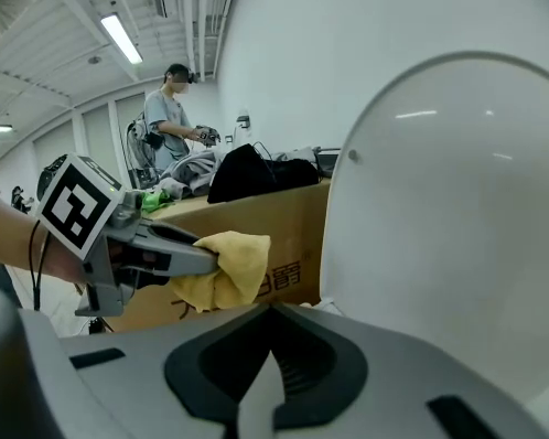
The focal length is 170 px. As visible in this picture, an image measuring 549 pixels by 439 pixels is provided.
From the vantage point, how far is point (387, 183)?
17.8 cm

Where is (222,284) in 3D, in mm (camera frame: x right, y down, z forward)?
(-63, 78, 188)

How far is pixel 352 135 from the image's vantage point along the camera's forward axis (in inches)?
8.37

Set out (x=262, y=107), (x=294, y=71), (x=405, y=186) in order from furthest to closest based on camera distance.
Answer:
(x=262, y=107) > (x=294, y=71) > (x=405, y=186)

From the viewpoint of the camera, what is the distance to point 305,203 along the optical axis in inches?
14.81

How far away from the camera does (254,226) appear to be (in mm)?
347

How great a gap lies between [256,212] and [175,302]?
0.954ft

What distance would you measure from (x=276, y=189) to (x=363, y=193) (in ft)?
0.572

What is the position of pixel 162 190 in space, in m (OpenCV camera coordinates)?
(-0.319, -0.085, 0.420)

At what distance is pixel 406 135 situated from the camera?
0.143 metres

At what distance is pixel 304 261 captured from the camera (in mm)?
440

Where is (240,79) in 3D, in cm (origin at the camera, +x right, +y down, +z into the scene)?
(-32.7, -139.8, 137.2)

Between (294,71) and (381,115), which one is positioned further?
(294,71)

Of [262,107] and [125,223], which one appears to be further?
[262,107]

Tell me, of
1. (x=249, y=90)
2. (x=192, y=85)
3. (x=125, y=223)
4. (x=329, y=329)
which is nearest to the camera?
(x=329, y=329)

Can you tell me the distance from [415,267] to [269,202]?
26.8 centimetres

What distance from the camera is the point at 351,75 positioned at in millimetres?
389

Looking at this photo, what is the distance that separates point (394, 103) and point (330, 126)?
1.505 ft

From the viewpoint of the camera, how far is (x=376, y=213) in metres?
0.199

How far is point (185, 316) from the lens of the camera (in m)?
0.356

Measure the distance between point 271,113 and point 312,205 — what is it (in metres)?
0.858

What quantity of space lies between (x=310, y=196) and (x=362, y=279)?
208mm

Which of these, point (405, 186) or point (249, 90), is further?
point (249, 90)
